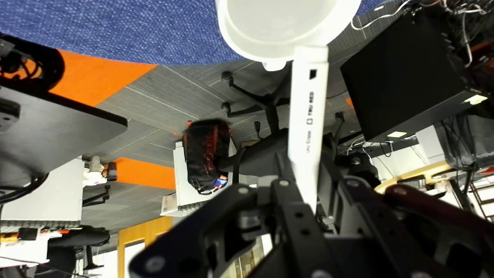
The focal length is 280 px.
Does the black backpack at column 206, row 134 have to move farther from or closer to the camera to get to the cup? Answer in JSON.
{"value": "closer"}
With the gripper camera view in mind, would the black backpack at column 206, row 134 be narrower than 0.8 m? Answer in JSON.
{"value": true}
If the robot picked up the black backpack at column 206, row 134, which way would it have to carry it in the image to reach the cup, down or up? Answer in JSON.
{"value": "up"}
